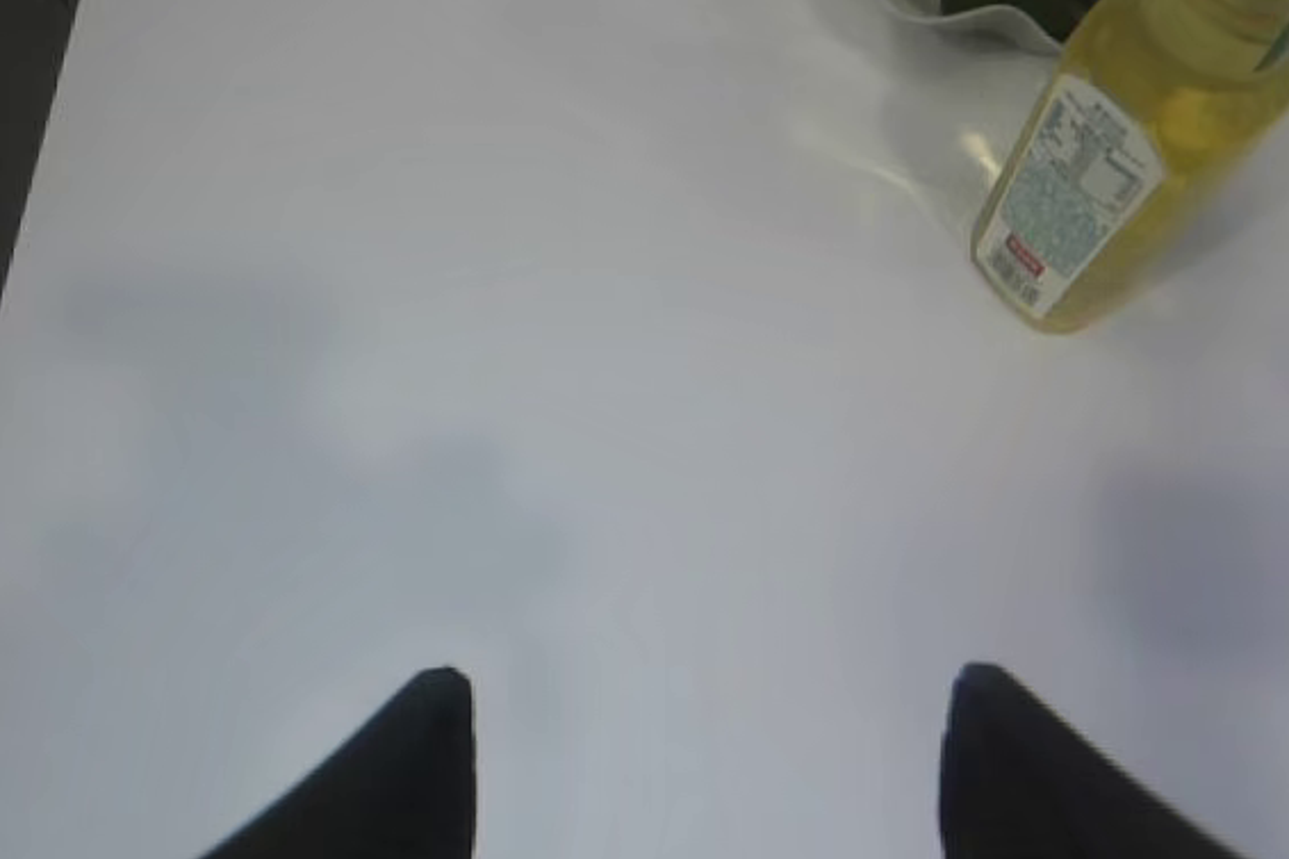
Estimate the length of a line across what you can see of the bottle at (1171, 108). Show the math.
Actual size ≈ 5.6 cm
Edges: (1078, 29), (1235, 164)
Apparent size = √((1235 - 1078)² + (164 - 29)²) = 207 px
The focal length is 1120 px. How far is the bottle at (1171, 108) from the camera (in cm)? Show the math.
Distance from the camera = focal length · actual size / apparent size = 1120 · 5.6 / 207 = 30.3 cm
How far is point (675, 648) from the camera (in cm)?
38.2
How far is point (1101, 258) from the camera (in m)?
0.357
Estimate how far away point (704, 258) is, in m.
0.424
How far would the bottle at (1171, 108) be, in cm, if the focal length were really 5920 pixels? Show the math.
Distance from the camera = focal length · actual size / apparent size = 5920 · 5.6 / 207 = 160.2 cm
